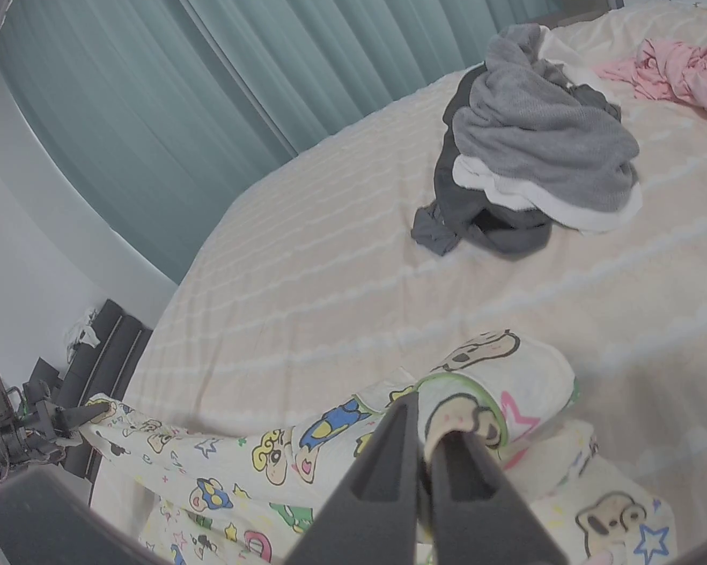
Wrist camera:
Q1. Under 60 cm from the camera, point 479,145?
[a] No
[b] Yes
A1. b

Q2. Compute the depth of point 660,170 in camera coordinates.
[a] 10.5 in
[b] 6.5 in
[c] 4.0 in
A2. b

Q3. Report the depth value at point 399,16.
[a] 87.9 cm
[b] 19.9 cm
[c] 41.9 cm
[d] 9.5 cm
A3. a

